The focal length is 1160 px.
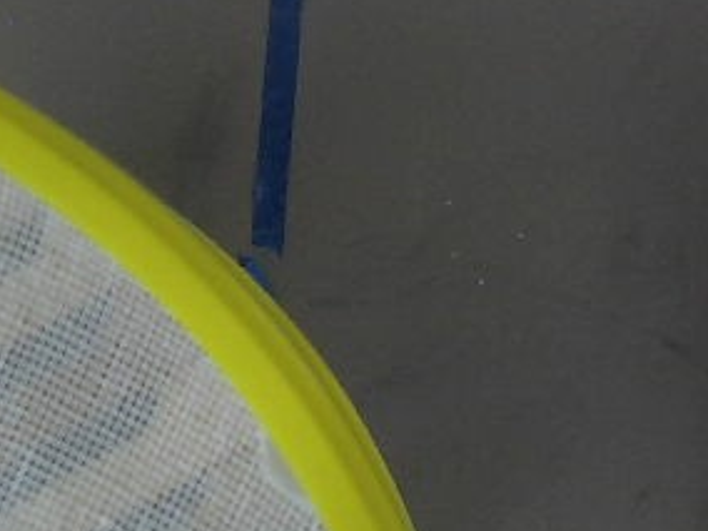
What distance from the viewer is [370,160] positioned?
360 millimetres

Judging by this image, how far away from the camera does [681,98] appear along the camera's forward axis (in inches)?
14.37

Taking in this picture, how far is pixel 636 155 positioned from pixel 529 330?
0.207 feet

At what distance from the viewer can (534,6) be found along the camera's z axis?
0.36m

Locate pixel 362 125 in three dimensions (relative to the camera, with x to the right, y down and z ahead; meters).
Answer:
(0.003, -0.042, 0.360)

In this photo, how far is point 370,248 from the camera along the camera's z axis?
358mm

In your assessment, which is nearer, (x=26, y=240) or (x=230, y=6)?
(x=26, y=240)

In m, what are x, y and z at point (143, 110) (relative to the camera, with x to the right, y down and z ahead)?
(-0.064, -0.046, 0.357)

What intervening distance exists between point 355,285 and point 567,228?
68 millimetres

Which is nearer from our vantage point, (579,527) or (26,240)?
(26,240)

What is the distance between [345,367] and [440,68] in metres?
0.10

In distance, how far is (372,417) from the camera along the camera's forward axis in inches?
14.01

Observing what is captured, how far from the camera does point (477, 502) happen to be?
356 mm

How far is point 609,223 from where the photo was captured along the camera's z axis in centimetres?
36.2

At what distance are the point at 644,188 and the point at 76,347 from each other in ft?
0.80

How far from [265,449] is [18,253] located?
0.139ft

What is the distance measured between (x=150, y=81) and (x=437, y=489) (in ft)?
0.50

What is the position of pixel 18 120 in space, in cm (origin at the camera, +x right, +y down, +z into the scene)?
(-3.6, -1.6, 12.8)

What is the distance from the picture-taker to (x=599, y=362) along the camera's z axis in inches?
14.19

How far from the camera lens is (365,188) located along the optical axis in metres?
0.36

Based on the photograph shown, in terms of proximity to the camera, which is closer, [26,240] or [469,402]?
[26,240]
